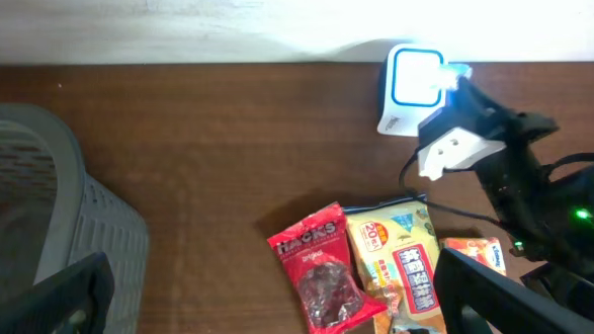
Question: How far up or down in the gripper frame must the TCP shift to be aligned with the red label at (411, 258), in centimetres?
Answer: In the gripper frame, the vertical correction needed to align with the red label at (411, 258) is 25.7 centimetres down.

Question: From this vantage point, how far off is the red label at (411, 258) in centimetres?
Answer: As far as I can tell, the red label at (411, 258) is 45.0 centimetres from the camera.

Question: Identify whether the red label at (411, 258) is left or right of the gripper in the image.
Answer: Relative to the end effector, the red label at (411, 258) falls on the right.

